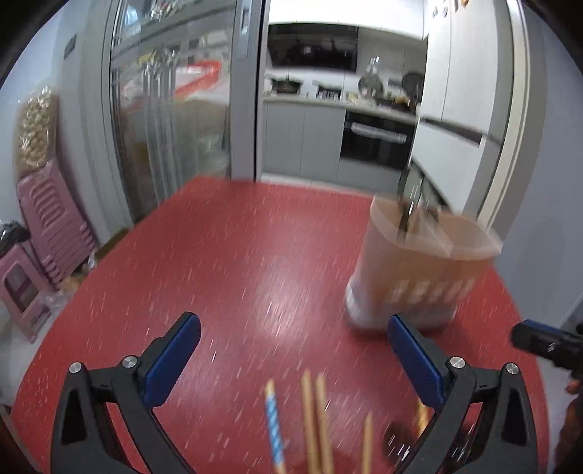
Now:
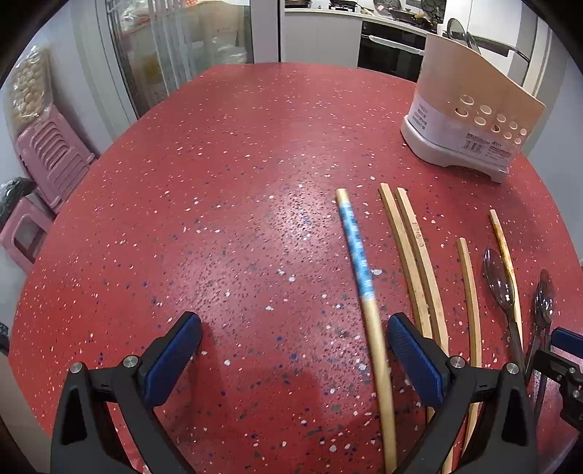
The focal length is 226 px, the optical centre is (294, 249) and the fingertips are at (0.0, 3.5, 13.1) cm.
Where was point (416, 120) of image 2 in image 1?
[354, 296]
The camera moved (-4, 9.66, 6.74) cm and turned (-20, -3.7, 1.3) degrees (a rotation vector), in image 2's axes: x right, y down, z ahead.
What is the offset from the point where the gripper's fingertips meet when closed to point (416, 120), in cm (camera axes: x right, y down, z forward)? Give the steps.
Same point in image 1: (354, 296)
Lens distortion: too large to triangulate
Depth ≈ 17.8 cm
Right of the camera ≈ 12.5 cm
Down from the camera ≈ -13.1 cm
From the fingertips = (right, down, depth) − fingertips = (12.5, -13.1, 17.8) − (0.0, 3.5, 13.1) = (12.5, -16.6, 4.7) cm
Between the fingers? no
